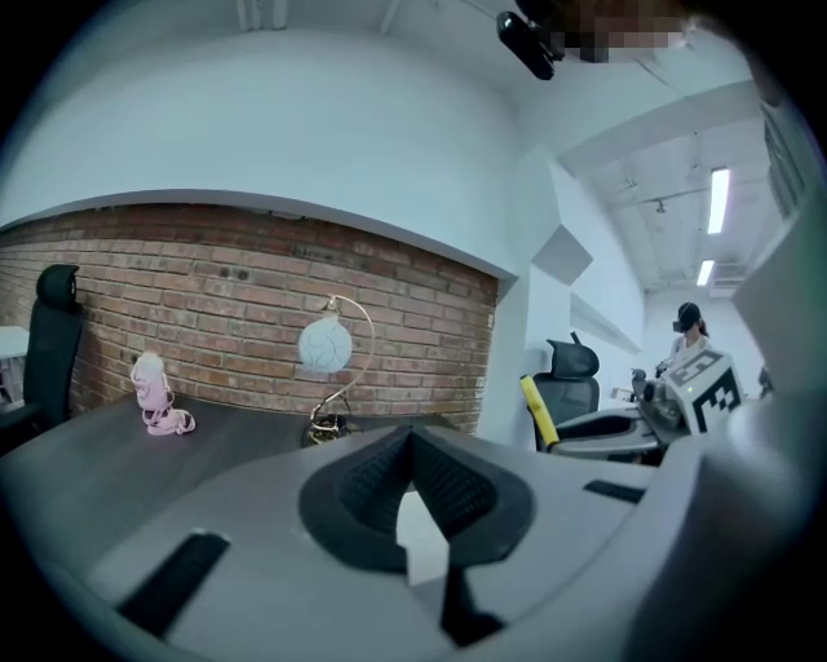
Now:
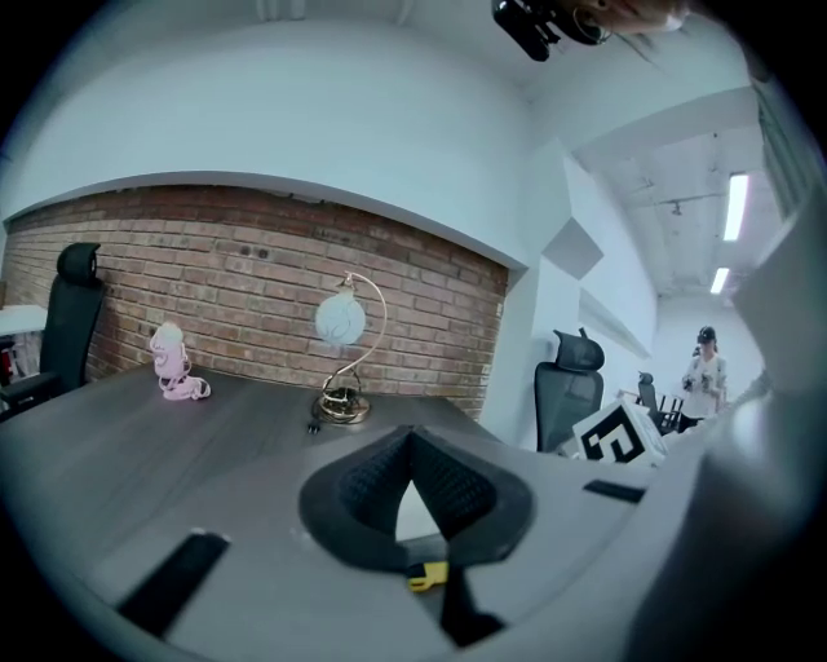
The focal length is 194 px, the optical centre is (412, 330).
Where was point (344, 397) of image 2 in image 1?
[334, 425]
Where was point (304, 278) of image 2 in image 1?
[286, 300]
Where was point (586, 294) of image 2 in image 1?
[576, 298]
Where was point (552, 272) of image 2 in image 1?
[542, 279]
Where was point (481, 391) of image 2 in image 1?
[476, 404]
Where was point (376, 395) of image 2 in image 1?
[369, 417]
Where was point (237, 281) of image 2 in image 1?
[216, 304]
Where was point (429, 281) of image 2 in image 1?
[418, 296]
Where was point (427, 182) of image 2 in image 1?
[411, 195]
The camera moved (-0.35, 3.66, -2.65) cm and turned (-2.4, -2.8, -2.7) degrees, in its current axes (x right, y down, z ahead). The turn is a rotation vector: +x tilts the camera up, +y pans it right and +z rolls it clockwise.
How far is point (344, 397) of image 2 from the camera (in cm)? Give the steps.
Match in image 1: (334, 425)
Lens distortion: too large to triangulate
Depth ≈ 54.0 cm
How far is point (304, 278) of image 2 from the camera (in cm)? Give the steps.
Match in image 1: (286, 300)
Lens distortion: too large to triangulate
Depth ≈ 61.8 cm
